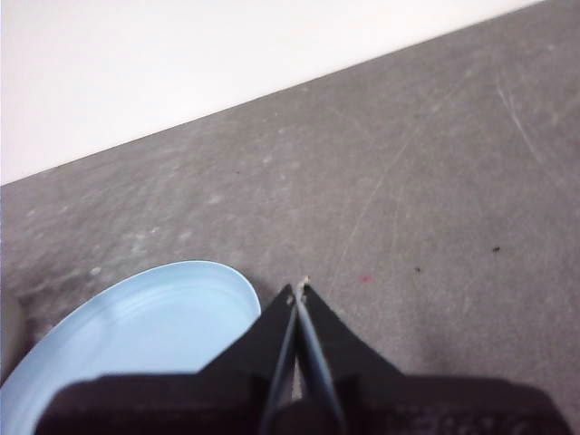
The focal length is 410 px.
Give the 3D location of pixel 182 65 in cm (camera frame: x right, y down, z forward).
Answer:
(-20.2, -26.5, 72.1)

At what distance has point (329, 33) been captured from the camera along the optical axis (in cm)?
69.5

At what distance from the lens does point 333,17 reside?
0.68 m

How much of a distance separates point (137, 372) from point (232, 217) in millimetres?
181

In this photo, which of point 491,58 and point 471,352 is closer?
point 471,352

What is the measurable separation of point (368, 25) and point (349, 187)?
416 mm

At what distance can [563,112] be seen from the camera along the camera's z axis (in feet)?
1.24

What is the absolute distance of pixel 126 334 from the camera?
32.9 centimetres

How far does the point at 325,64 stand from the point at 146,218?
1.392 feet

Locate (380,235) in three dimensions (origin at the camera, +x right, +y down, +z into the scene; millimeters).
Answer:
(66, 15, 327)

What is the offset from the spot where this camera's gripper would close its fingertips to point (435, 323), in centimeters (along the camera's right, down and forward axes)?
(8.3, 3.8, 11.3)

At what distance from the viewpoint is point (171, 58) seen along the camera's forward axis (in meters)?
0.71

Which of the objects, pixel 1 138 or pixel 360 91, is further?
pixel 1 138

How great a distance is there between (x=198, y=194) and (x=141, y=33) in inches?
14.47

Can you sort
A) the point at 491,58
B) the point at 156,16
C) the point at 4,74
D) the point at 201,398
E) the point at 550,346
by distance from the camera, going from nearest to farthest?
the point at 201,398
the point at 550,346
the point at 491,58
the point at 156,16
the point at 4,74

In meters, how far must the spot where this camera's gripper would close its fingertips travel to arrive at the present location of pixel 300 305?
0.02

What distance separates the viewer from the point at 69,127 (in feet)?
2.57

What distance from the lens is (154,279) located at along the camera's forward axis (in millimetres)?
347

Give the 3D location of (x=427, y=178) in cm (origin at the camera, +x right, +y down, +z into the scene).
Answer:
(11.7, -3.4, 36.8)

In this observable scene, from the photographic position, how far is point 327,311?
10.6 cm

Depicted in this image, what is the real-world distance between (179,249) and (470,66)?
1.422ft

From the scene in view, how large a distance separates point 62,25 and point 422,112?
23.93 inches

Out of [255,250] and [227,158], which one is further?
[227,158]

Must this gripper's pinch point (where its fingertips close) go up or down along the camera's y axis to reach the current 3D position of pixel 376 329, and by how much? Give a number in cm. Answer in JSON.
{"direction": "down", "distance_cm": 4.5}

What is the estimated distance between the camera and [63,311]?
15.38 inches

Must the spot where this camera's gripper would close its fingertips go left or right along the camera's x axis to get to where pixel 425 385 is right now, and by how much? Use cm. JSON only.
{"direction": "right", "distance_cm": 1.8}

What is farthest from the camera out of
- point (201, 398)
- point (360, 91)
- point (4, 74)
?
point (4, 74)
